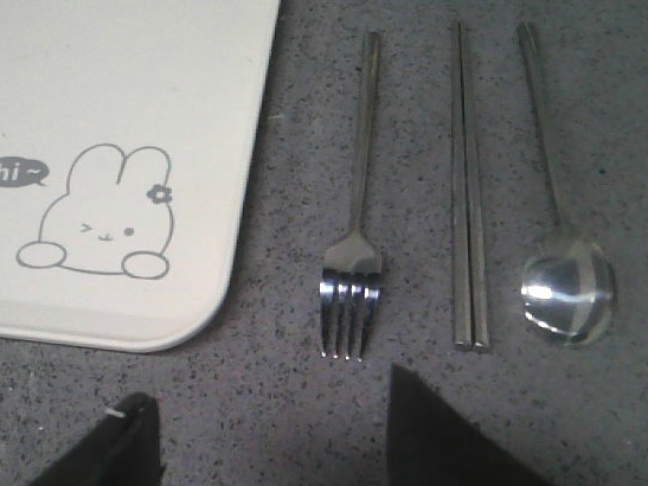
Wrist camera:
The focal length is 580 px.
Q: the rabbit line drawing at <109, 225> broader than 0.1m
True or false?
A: false
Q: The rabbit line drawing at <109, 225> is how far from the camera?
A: The camera is 0.265m from the rabbit line drawing at <109, 225>.
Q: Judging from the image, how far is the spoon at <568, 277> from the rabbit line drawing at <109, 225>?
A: 0.198m or so.
